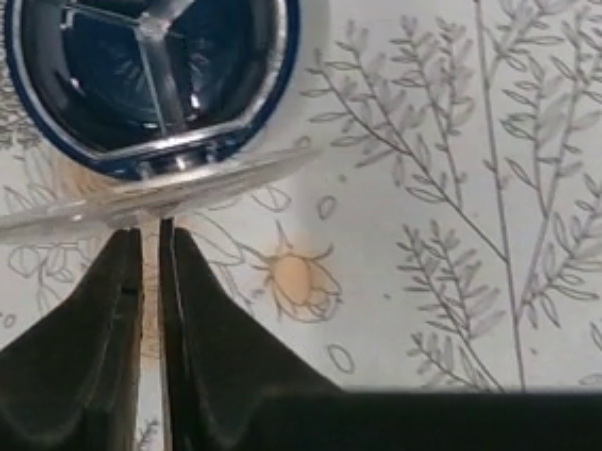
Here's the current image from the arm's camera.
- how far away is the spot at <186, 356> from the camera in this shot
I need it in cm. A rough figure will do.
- Approx. 9 centimetres.
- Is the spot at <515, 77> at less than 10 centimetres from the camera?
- No.
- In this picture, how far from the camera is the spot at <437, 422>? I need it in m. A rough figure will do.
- Approx. 0.04 metres.
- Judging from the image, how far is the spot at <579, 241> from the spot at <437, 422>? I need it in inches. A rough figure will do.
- Approx. 7 inches.
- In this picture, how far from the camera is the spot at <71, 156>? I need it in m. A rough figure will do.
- Approx. 0.21 metres.
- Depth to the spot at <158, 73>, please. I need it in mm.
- Approx. 207 millimetres.
